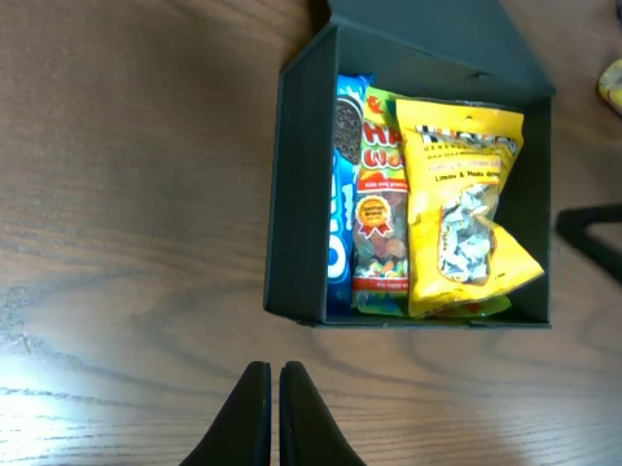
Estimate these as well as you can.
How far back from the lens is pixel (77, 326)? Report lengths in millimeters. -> roughly 248 millimeters
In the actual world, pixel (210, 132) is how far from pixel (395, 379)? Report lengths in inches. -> roughly 9.7 inches
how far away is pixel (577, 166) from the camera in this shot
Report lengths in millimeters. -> roughly 486 millimeters
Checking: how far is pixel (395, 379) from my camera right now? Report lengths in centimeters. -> roughly 35.6 centimeters
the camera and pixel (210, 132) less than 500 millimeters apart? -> yes
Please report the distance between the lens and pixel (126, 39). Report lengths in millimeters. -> roughly 271 millimeters
